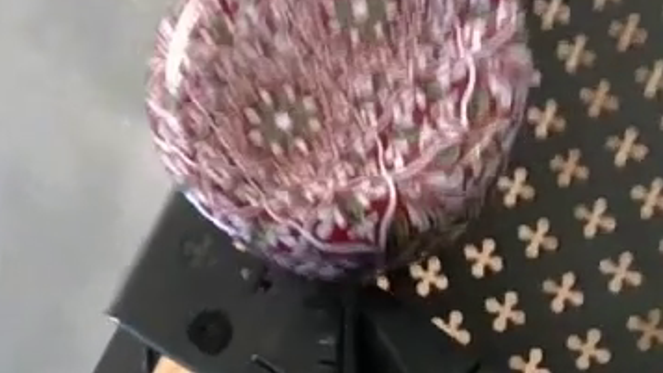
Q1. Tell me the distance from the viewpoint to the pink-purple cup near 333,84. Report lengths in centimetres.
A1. 8.1

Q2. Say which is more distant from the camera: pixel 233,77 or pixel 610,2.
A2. pixel 610,2

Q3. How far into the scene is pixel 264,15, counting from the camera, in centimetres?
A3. 8.2

